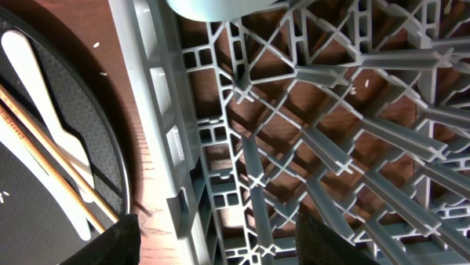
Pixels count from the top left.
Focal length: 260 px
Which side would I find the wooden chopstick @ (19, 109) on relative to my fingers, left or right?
Left

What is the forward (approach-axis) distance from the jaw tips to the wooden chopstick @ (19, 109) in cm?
Around 15.3 cm

